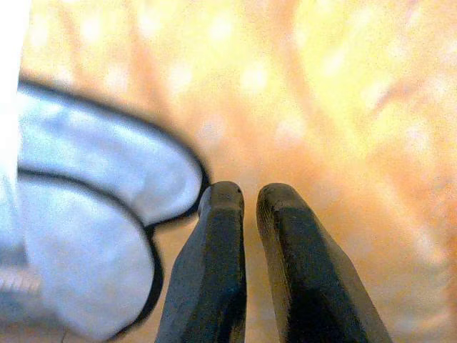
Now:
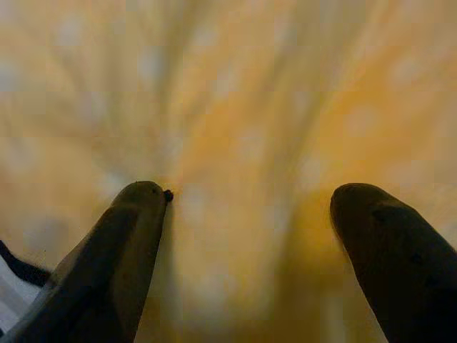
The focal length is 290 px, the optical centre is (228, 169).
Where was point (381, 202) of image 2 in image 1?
on the gripper
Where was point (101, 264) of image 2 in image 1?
on the gripper
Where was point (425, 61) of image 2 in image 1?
out of view
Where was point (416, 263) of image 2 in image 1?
on the gripper
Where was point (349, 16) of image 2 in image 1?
out of view
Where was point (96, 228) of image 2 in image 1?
on the gripper
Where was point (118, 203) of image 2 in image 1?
on the gripper
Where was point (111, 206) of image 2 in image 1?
on the gripper
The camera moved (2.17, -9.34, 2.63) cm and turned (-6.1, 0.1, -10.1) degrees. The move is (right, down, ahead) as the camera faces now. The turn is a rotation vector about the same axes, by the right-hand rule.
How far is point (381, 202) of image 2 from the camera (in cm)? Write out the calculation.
Same point in image 1: it moves with the camera, so can't triangulate
Depth by eye ≈ 8.1 cm
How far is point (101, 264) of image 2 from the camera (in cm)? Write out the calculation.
Same point in image 1: it moves with the camera, so can't triangulate
Depth by eye ≈ 5.8 cm
